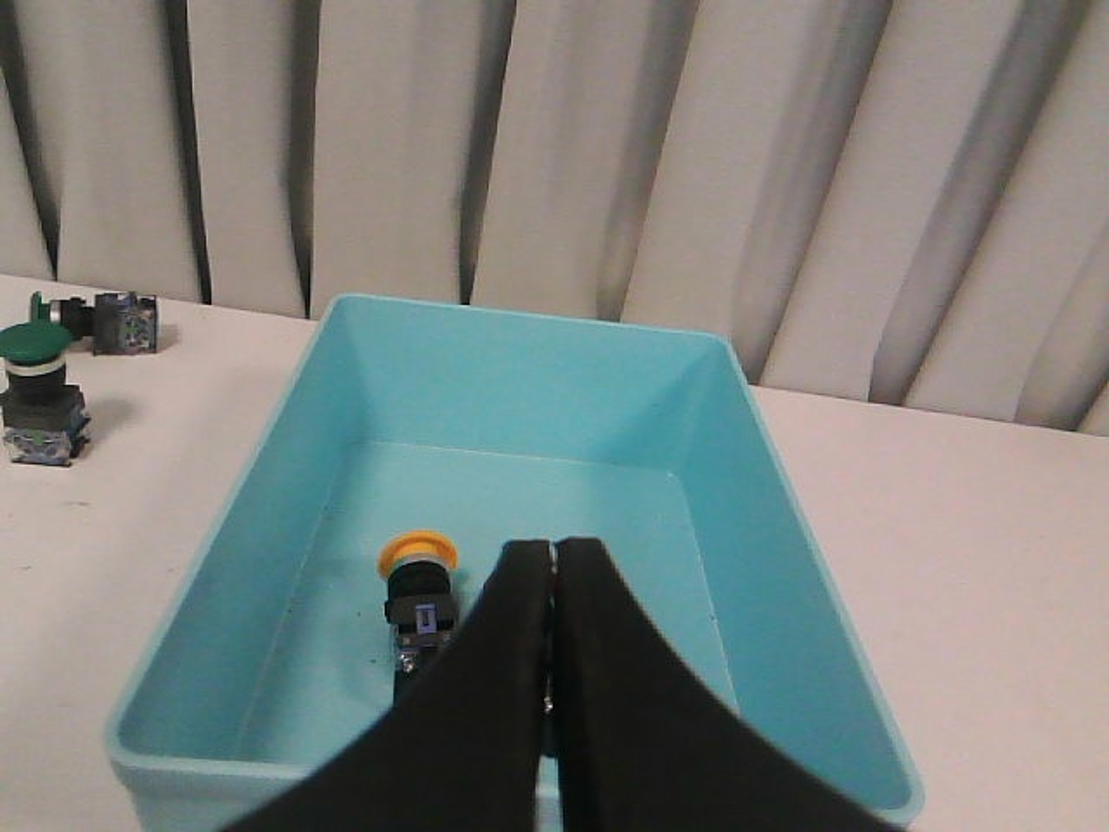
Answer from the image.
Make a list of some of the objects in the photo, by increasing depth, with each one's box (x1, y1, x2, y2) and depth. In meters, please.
- light blue plastic bin: [107, 296, 922, 832], 0.541 m
- beige curtain: [0, 0, 1109, 435], 0.583 m

